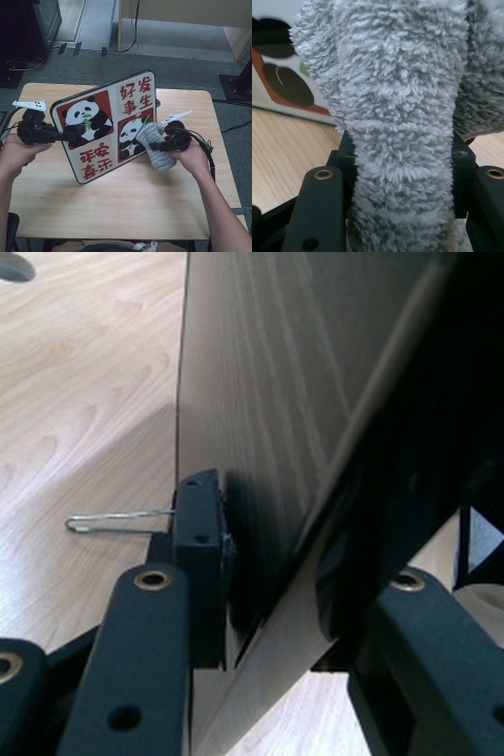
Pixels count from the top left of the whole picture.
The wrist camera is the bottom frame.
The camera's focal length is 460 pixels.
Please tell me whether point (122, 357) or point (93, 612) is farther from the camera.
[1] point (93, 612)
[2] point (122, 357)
2
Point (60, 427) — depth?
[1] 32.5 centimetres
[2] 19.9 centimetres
1
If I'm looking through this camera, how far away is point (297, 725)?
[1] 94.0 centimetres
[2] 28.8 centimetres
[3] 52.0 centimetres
2
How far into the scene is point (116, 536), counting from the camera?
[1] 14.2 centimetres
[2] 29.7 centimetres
2
